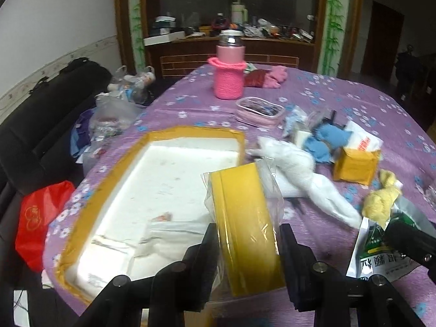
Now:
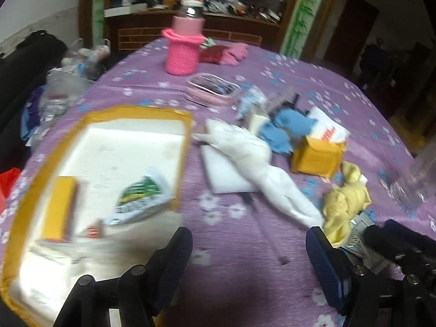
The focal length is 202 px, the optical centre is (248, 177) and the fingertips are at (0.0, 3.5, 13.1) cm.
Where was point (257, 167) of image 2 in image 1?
[303, 175]
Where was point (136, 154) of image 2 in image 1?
[196, 167]
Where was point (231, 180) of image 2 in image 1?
[282, 187]
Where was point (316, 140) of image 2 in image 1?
[353, 150]
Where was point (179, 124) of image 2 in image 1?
[234, 141]
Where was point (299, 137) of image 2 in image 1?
[338, 148]
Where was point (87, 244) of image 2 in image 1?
[150, 237]
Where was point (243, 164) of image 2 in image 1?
[291, 173]
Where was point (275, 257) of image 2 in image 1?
[319, 252]
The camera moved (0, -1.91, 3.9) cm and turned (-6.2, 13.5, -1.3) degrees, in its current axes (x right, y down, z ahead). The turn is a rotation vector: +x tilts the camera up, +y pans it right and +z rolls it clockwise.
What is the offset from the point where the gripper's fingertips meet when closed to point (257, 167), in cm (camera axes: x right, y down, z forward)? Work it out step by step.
In image 1: (303, 175)
Lens distortion: small
Without the rotation = (303, 175) rotated by (6.2, -13.5, 1.3) degrees = (255, 154)
Parallax in y = 154 - 167 = -13 px
Pixels from centre = 154 - 177 = -23 px
Depth = (focal length * move down - pixels from centre * move ahead) / parallax = (202 * (-1.91) - (-23) * 3.9) / (-13) = (-385.82 - (-89.7)) / (-13) = -296.12 / (-13) = 22.8 cm
Right of the camera = (x - centre x) * depth / focal length = (257 - 248) * 22.8 / 202 = 1.0 cm
Down from the camera = (y - centre y) * depth / focal length = (167 - 177) * 22.8 / 202 = -1.1 cm
From the fingertips = (right, down, depth) - fingertips = (1.0, -1.1, 22.8) - (0.0, 3.5, 13.1) = (1.0, -4.6, 9.7) cm
Between the fingers? no
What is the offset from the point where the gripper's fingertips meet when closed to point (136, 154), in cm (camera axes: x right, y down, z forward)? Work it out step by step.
In image 1: (196, 167)
Lens distortion: too large to triangulate
Estimated depth ~ 23.9 cm
Right of the camera ~ -15.0 cm
Down from the camera ~ -3.0 cm
From the fingertips = (right, down, depth) - fingertips = (-15.0, -3.0, 23.9) - (0.0, 3.5, 13.1) = (-15.0, -6.5, 10.8) cm
Between the fingers? no
